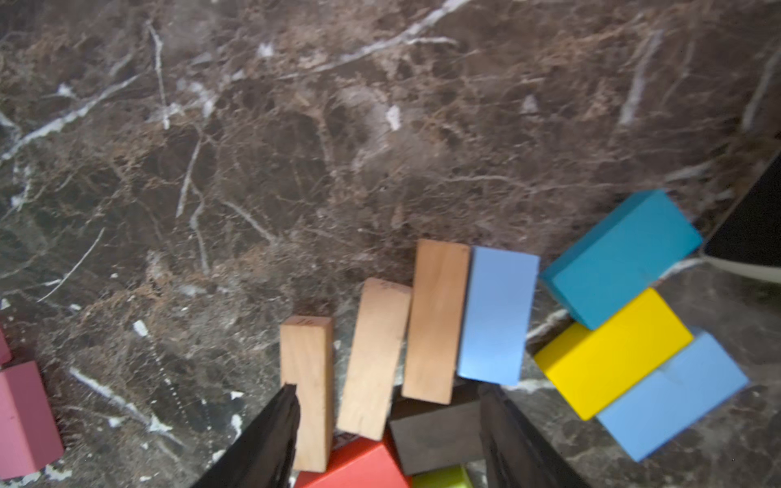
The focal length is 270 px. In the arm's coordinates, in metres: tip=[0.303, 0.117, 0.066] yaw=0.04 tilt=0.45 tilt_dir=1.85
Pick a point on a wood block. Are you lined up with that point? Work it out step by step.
Wood block: at (383, 310)
Going straight down, the gripper lands at: (399, 350)
Gap right in the image: about -0.007 m
Gap up in the image: about 0.019 m
Image right, in the arm's axes = (cos(yaw), sin(yaw)) = (cos(0.04), sin(0.04)) = (0.999, 0.040)
Image up, in the arm's axes = (-sin(yaw), cos(yaw)) = (-0.040, 0.999)
Move = gap right * image right + gap up * image up = -0.007 * (0.999, 0.040) + 0.019 * (-0.040, 0.999) = (-0.008, 0.019) m
Goal = tip + move = (0.303, 0.117) + (-0.008, 0.019) = (0.295, 0.136) m
Length of the move = sqrt((-0.008)^2 + 0.019^2) = 0.021 m
Lined up (within 0.02 m)? 0.021 >= 0.02, so no
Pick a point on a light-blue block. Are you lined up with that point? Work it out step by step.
Light-blue block: at (502, 273)
Going straight down, the gripper lands at: (399, 350)
Gap right in the image: about 0.050 m
Gap up in the image: about 0.037 m
Image right, in the arm's axes = (cos(yaw), sin(yaw)) = (cos(0.04), sin(0.04)) = (0.999, 0.040)
Image up, in the arm's axes = (-sin(yaw), cos(yaw)) = (-0.040, 0.999)
Move = gap right * image right + gap up * image up = 0.050 * (0.999, 0.040) + 0.037 * (-0.040, 0.999) = (0.048, 0.039) m
Goal = tip + move = (0.303, 0.117) + (0.048, 0.039) = (0.351, 0.156) m
Length of the move = sqrt(0.048^2 + 0.039^2) = 0.062 m
Lined up (within 0.02 m)? 0.062 >= 0.02, so no
